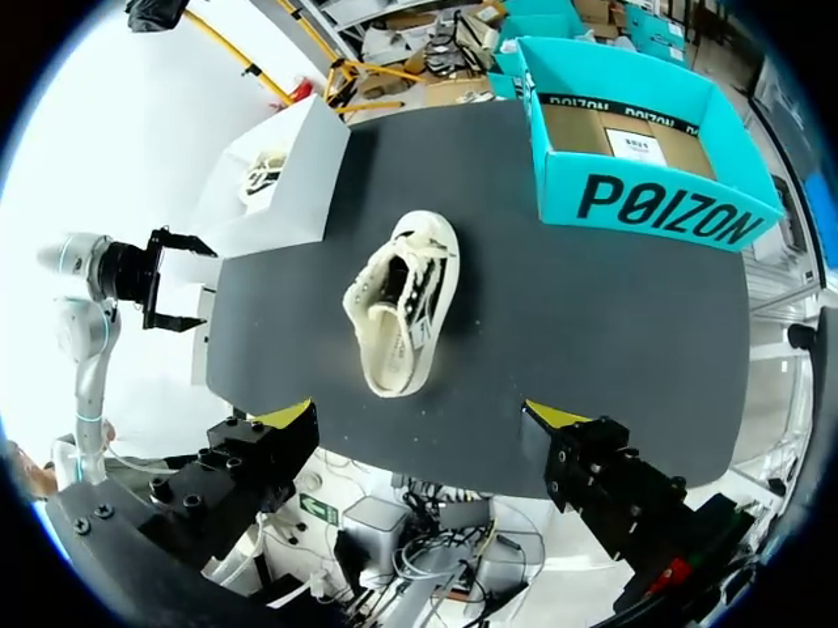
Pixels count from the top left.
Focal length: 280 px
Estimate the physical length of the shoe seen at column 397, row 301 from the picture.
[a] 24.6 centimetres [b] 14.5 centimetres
[a] 24.6 centimetres
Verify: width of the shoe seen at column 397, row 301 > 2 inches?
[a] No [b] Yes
[b] Yes
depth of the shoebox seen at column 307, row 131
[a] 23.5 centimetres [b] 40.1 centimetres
[b] 40.1 centimetres
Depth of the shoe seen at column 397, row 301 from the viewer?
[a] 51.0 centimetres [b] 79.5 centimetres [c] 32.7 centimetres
[c] 32.7 centimetres
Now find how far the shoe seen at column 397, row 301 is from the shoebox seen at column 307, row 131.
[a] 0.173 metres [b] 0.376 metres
[b] 0.376 metres
